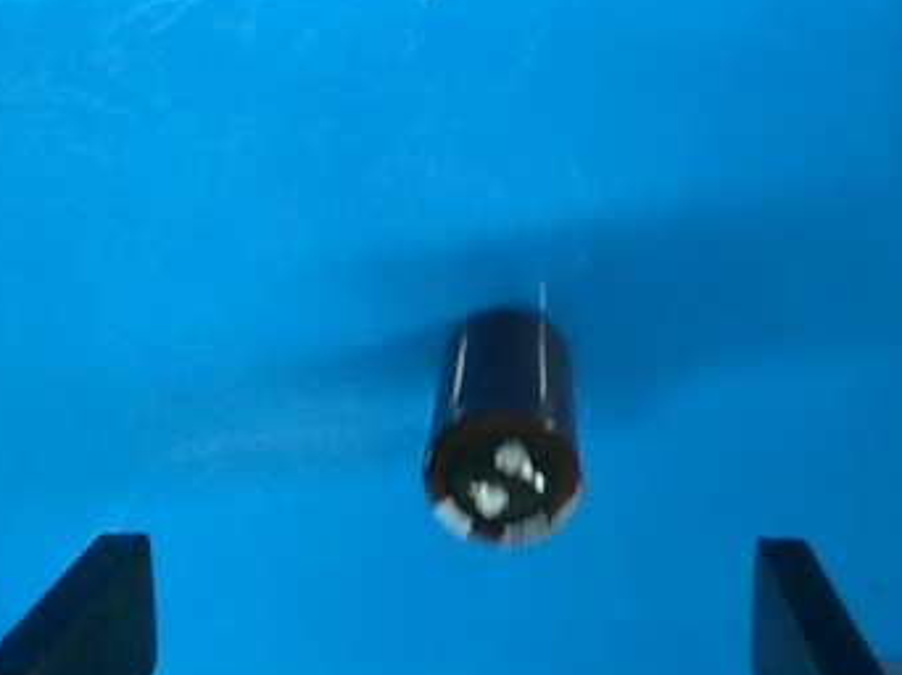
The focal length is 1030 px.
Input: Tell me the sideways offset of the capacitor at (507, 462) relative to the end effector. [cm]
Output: right 0.8 cm
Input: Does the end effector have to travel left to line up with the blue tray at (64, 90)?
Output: yes
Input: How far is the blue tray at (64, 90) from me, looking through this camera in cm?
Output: 21.5 cm
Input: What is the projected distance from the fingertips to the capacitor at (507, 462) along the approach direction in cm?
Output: 2.8 cm
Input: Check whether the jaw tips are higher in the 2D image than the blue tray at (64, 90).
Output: no
